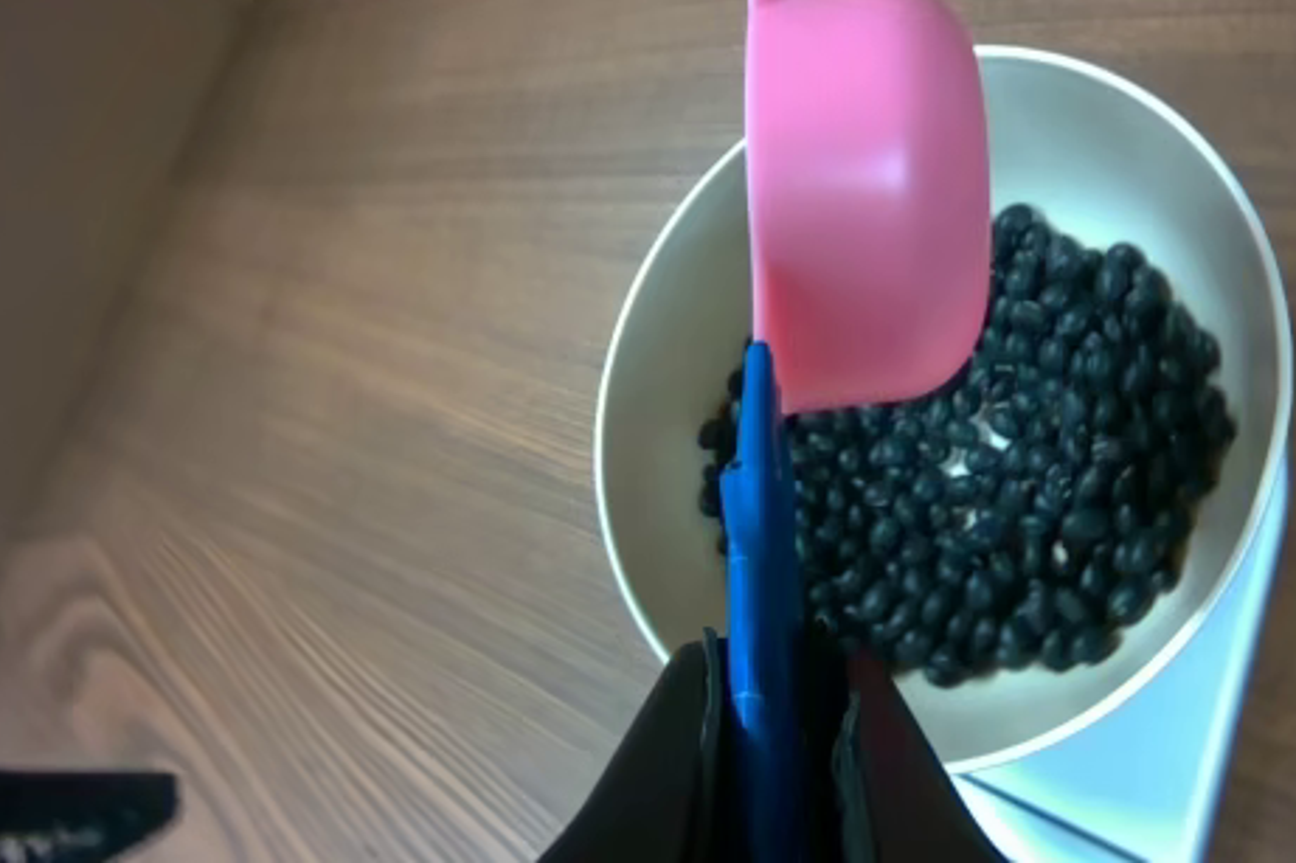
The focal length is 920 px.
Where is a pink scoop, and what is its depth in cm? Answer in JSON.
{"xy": [864, 108], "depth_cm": 12.4}
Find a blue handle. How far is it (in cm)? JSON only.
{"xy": [757, 479], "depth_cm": 9.2}
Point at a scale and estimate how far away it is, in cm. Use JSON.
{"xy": [1109, 796], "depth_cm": 22.6}
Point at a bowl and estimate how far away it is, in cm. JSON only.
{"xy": [1103, 158], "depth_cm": 22.0}
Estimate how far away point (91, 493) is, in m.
0.656
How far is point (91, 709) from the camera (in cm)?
56.6
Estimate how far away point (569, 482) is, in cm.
39.2
